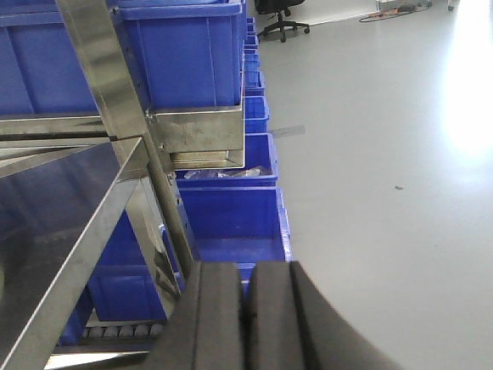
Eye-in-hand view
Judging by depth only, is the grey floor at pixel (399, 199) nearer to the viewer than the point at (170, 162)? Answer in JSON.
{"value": false}

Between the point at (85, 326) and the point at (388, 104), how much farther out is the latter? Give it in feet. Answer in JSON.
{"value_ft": 4.6}

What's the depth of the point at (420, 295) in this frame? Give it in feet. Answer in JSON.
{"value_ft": 4.1}

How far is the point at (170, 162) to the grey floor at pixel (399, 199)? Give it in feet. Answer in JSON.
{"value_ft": 4.0}

